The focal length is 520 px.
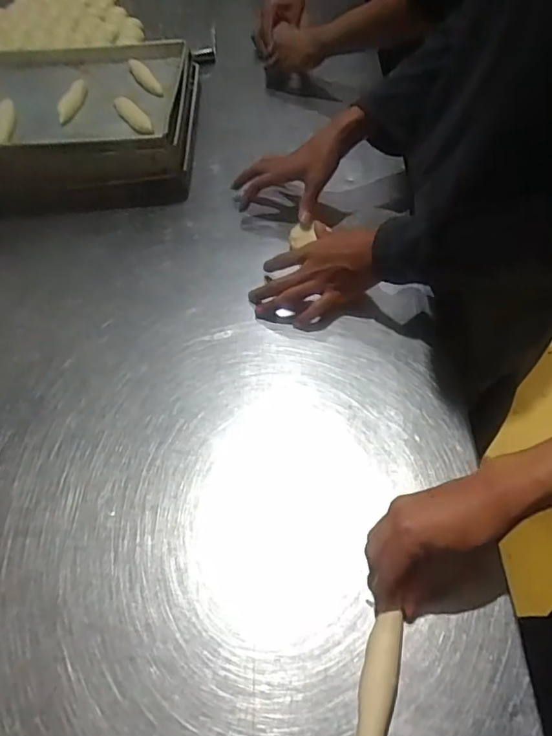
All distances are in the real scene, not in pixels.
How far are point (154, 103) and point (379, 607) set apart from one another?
35.64 inches

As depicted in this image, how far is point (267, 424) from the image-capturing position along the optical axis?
565 mm

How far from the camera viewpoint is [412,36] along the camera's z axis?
0.884 meters

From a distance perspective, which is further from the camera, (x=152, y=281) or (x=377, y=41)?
(x=377, y=41)

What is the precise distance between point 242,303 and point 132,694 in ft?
1.434

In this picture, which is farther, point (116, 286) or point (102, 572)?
point (116, 286)

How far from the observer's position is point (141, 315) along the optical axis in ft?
2.235

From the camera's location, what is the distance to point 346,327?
0.632 m

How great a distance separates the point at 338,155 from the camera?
718 mm

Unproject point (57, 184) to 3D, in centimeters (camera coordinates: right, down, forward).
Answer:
(-34.2, -28.8, 81.1)

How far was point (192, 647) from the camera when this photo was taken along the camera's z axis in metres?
0.437

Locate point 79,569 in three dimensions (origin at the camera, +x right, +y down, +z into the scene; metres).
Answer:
(-0.183, 0.188, 0.484)

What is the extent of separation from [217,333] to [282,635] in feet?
1.147

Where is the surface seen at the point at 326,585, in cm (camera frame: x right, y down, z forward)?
(4.6, 19.7, 47.0)

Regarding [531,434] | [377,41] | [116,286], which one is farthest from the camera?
[531,434]

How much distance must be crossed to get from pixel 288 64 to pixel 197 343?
68.0cm

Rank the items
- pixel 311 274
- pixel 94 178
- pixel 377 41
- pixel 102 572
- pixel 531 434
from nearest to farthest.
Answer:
pixel 102 572
pixel 311 274
pixel 94 178
pixel 377 41
pixel 531 434

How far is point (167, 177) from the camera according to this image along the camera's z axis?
81.0cm

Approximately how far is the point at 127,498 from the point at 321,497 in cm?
19.6

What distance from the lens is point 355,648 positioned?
428mm

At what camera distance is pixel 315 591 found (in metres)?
0.466

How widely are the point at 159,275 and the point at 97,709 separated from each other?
509mm
